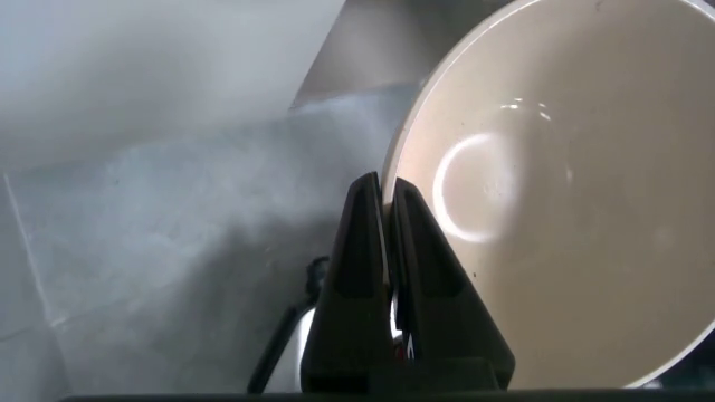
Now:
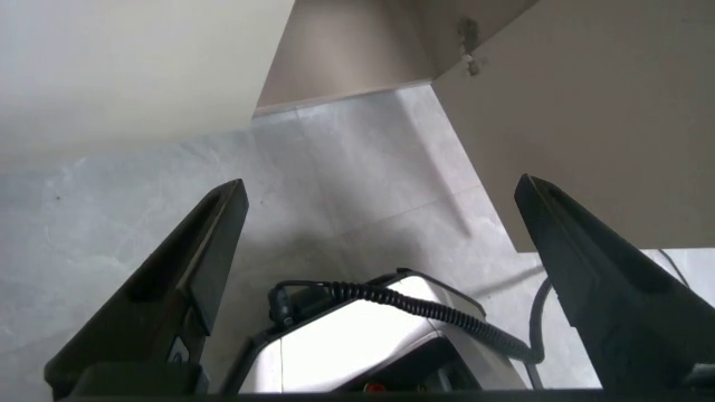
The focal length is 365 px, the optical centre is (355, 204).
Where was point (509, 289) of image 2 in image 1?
hidden
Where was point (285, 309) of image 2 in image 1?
[321, 282]
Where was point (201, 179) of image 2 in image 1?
[240, 165]
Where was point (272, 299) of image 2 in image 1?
[310, 273]
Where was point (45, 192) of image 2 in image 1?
[105, 176]
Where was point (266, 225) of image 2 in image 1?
[298, 208]
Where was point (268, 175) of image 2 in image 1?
[300, 163]
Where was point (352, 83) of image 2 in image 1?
[379, 76]
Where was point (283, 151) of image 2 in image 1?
[313, 140]
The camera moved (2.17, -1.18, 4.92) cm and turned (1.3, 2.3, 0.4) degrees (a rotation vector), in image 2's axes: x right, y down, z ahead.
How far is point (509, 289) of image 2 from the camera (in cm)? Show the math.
Same point in image 1: hidden, so can't triangulate
Depth ≈ 87.6 cm
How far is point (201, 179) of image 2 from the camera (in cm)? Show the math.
Same point in image 1: (240, 165)
Lens distortion: small
With the camera's turn undone = (240, 165) rotated by (-1.3, -2.3, -0.4) degrees = (224, 174)
Disparity in x = 224 − 201 = 23 px
Pixels from centre = 224 − 355 = -131 px
Depth = (focal length × move right − pixels from centre × move ahead) ÷ disparity = (365 × 2.17 − (-131) × 4.92) ÷ 23 = (792.05 − (-644.52)) ÷ 23 = 1436.57 ÷ 23 = 62.5 cm
